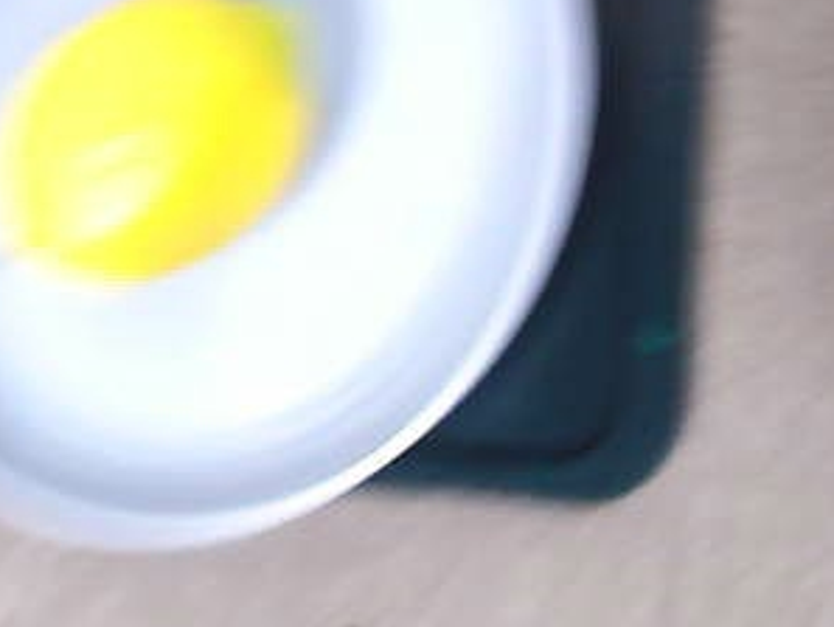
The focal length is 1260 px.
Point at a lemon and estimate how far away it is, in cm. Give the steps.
Position in the image: (155, 127)
Endpoints: (118, 5), (183, 264)
Apparent span = √((183 - 118)² + (264 - 5)²) = 267 px
Actual span ≈ 5.4 cm
Distance = focal length · actual span / apparent span = 1260 · 5.4 / 267 = 25.5 cm
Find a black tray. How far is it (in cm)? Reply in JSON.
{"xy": [571, 414], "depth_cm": 27.8}
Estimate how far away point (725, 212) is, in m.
0.27
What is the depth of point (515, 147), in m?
0.27
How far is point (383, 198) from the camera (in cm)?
29.0
